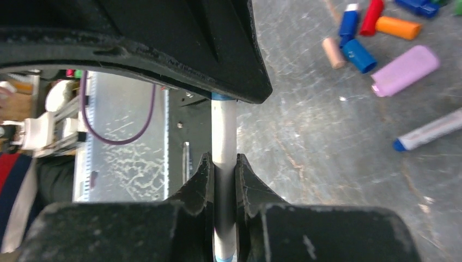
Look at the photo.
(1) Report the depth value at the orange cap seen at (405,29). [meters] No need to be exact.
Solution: 0.19 meters
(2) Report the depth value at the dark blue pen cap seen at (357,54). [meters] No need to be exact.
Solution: 0.21 meters
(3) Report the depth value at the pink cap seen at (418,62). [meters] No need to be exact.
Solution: 0.18 meters
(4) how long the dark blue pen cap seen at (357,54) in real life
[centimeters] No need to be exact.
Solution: 3 centimeters
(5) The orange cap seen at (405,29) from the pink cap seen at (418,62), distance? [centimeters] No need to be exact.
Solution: 3 centimeters
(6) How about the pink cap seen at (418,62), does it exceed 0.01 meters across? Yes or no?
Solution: Yes
